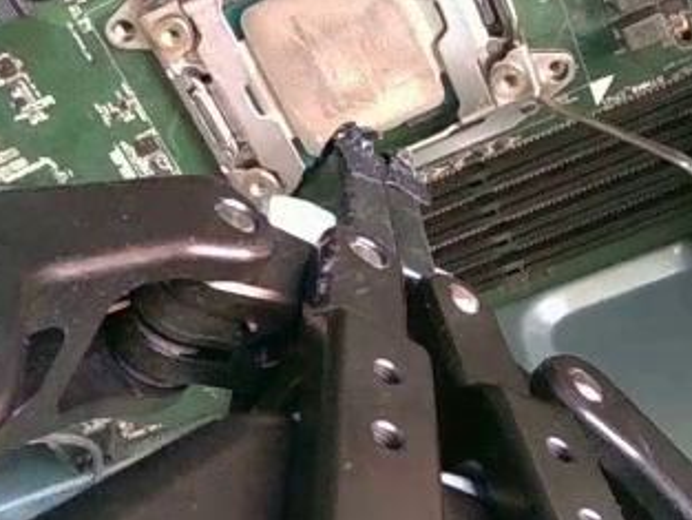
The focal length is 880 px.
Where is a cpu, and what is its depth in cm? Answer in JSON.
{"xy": [343, 49], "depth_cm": 21.2}
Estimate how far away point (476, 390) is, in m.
0.10
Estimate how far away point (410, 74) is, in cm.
21.5
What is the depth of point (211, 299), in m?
0.11
